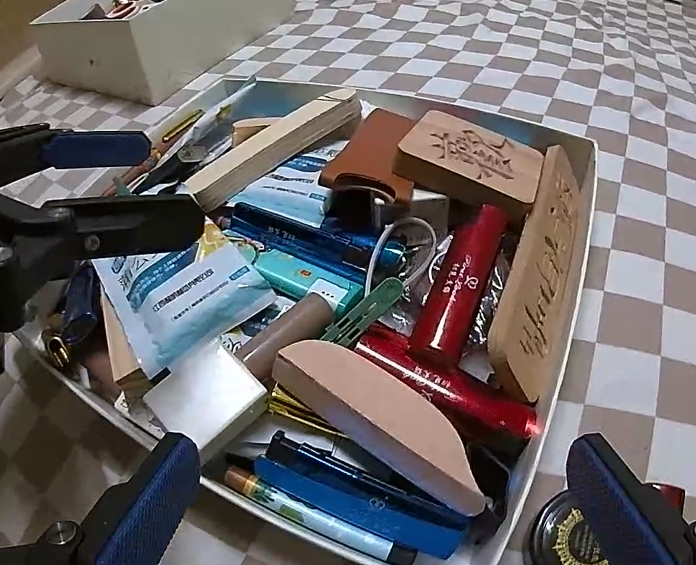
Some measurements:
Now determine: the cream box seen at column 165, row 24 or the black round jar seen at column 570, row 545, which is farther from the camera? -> cream box
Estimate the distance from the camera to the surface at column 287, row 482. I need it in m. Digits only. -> 0.153
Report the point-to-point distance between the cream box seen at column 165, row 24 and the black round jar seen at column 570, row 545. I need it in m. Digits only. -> 0.548
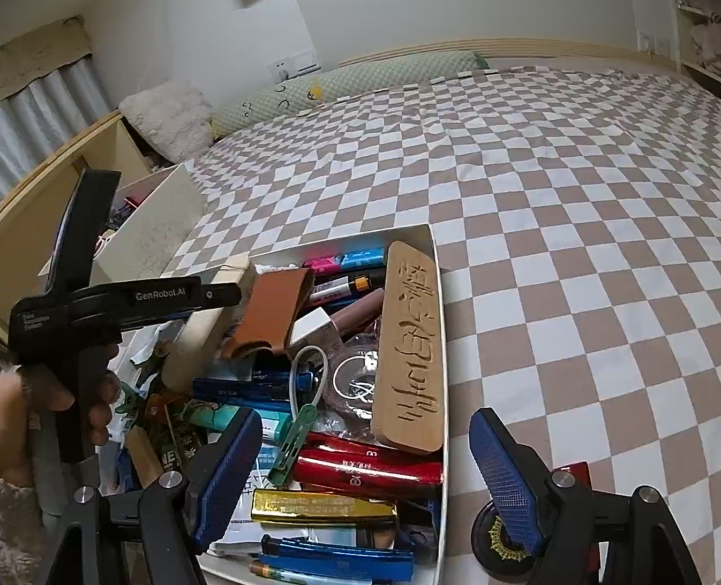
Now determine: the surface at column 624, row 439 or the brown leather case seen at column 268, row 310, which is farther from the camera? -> brown leather case seen at column 268, row 310
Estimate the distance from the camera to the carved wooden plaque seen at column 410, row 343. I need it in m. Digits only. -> 0.197
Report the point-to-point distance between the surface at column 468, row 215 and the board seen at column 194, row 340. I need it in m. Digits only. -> 0.292
